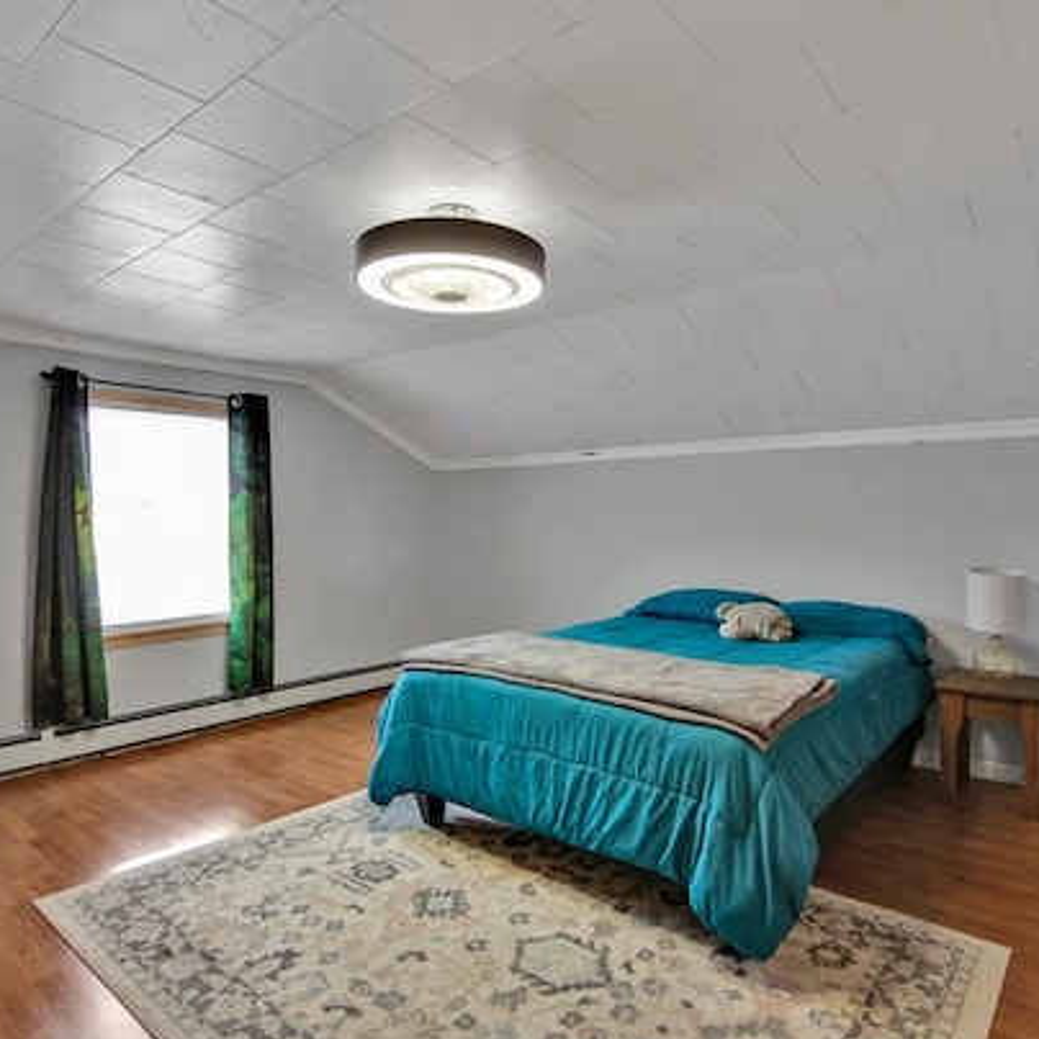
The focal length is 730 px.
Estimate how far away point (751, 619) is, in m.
3.635
